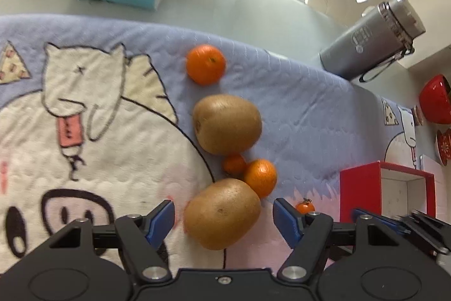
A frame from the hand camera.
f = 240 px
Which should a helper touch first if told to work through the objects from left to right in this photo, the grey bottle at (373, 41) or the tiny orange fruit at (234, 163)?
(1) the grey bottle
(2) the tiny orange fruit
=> (2)
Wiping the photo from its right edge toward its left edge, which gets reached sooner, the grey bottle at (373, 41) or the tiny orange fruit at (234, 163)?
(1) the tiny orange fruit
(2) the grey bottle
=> (2)
